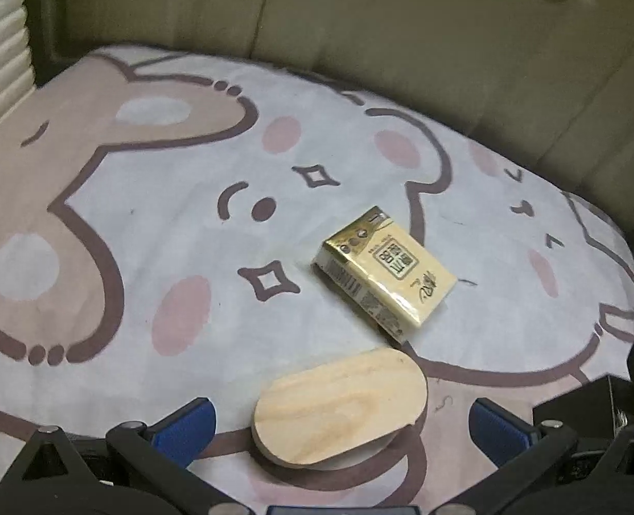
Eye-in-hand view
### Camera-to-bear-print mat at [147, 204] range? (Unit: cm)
24.1 centimeters

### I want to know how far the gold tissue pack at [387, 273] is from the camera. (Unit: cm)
22.3 centimeters

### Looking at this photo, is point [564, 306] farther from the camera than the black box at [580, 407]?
yes

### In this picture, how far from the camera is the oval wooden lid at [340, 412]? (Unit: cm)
17.0 centimeters

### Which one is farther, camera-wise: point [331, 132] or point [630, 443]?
point [331, 132]

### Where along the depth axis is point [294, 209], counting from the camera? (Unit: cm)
26.6 centimeters

